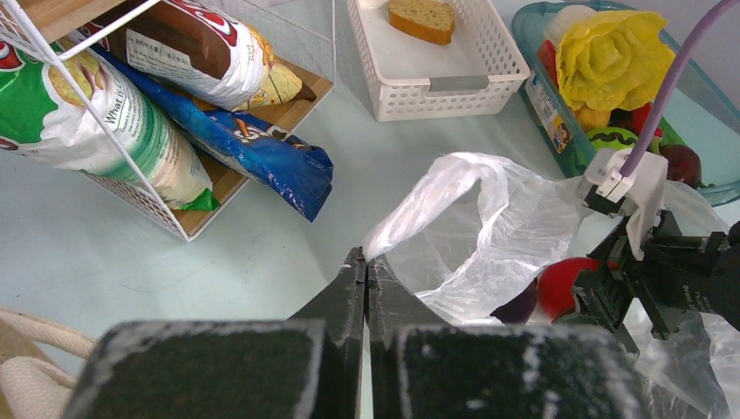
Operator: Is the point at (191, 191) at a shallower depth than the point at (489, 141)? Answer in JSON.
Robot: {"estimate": true}
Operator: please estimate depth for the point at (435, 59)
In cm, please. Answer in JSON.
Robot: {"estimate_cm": 60.8}
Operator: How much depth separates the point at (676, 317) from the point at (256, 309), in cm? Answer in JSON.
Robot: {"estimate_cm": 10.6}
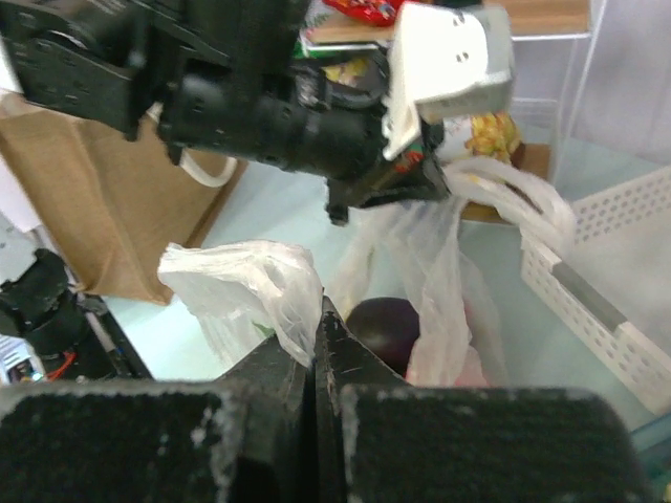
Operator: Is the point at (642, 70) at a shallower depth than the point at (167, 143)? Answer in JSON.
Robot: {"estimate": false}
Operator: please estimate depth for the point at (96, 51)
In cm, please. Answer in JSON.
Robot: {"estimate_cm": 21.0}
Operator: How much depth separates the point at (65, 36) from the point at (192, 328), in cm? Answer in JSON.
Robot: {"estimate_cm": 35.1}
